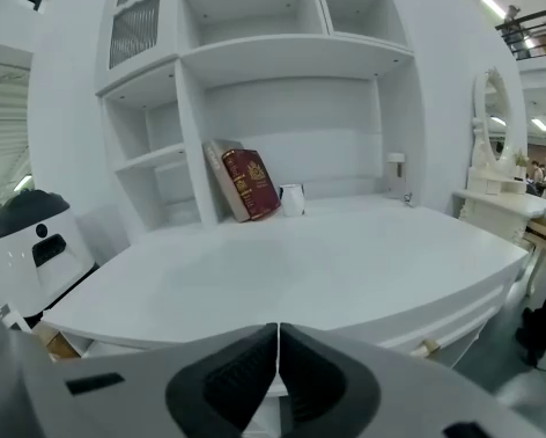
(1) Tell me the distance between the camera and the red book at (249,182).
Solution: 54.7 centimetres
(2) Give me the direct distance from the spot at (285,313) to the red book at (249,182).
Solution: 43.8 centimetres
(3) Which one is farther, camera-wise: the spot at (285,313) or the spot at (346,179)?
Solution: the spot at (346,179)
(4) Camera distance of the spot at (250,166)?
Solution: 58.0 centimetres
(5) Estimate the distance between the camera and the spot at (374,202).
Solution: 60.1 centimetres
